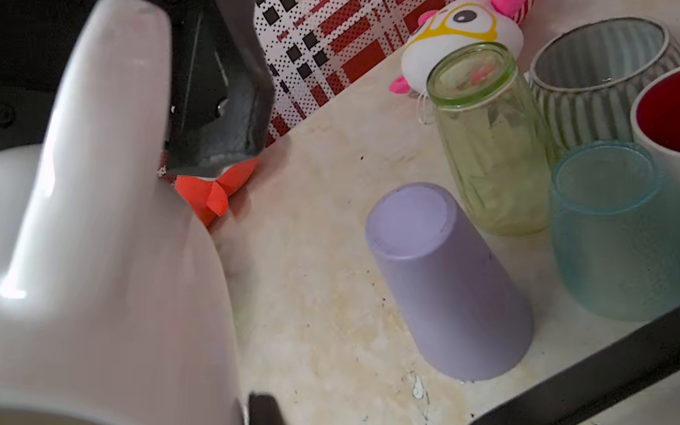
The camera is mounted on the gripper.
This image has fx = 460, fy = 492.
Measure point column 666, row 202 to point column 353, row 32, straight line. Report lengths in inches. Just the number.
20.1

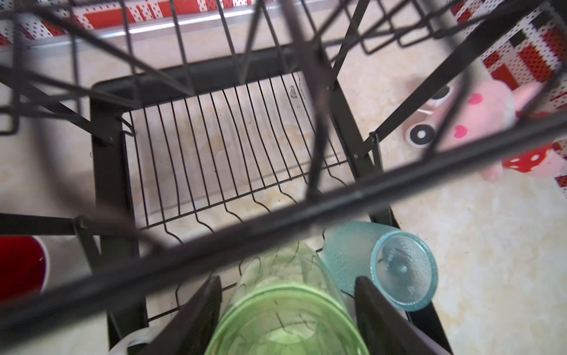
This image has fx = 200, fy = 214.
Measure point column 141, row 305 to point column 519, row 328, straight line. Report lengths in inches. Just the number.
18.6

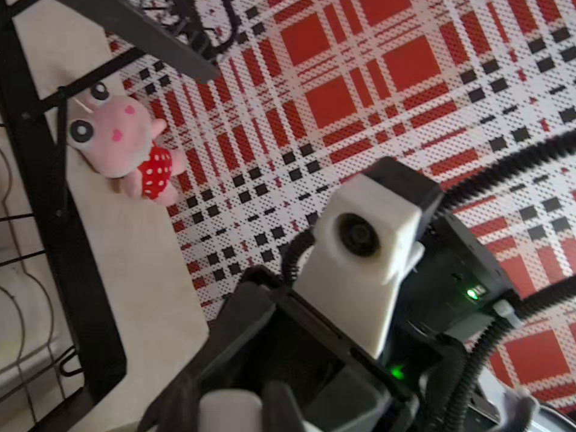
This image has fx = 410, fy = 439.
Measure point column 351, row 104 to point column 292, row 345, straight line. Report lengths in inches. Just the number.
22.7

